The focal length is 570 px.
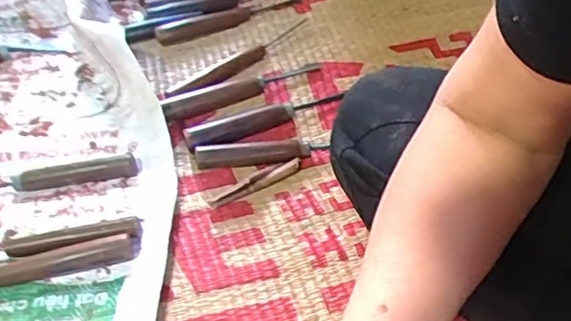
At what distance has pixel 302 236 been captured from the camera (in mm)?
481

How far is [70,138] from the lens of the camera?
537mm

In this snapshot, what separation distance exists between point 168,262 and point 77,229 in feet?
0.26

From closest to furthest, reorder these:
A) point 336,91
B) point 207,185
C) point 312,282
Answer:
point 312,282 < point 207,185 < point 336,91

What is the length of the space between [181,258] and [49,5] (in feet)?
1.17

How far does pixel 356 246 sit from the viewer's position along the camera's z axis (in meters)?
0.47

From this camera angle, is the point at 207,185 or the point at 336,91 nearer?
the point at 207,185

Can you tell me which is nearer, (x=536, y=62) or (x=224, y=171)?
(x=536, y=62)

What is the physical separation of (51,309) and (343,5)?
446 mm

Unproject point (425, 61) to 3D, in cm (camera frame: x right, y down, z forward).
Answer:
(15.3, -10.8, 62.3)

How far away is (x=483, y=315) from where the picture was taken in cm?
38.1

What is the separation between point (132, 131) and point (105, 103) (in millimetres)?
52

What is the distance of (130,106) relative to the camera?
553mm

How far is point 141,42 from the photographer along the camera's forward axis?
0.61 metres

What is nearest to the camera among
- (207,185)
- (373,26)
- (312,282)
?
(312,282)

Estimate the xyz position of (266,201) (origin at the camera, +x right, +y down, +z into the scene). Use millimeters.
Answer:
(-17, 36, 502)

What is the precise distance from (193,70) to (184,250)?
0.21 metres

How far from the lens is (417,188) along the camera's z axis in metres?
0.33

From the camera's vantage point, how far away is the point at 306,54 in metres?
0.62

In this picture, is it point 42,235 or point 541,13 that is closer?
point 541,13

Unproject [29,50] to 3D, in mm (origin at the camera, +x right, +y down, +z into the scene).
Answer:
(-271, -116, 606)

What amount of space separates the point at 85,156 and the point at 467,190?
0.36 metres

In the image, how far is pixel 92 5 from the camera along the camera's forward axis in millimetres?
629
